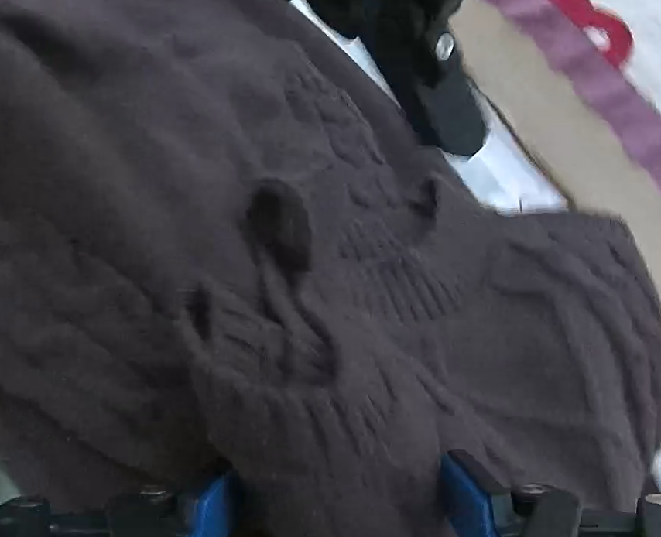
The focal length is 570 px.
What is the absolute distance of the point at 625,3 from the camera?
45.9 centimetres

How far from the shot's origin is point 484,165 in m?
0.49

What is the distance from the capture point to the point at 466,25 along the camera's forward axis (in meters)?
0.59

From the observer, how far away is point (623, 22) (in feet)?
1.53

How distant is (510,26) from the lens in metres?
0.56

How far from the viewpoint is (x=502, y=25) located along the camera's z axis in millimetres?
561

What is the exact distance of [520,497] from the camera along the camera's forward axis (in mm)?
95

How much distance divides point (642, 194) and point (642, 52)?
138 millimetres

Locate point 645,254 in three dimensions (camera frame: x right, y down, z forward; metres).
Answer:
(0.300, -0.019, 0.492)

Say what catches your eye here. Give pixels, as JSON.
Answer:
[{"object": "dark brown cable-knit sweater", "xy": [165, 201]}]

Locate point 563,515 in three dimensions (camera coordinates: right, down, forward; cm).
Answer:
(3.8, 3.9, 8.1)

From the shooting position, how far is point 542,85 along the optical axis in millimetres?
544
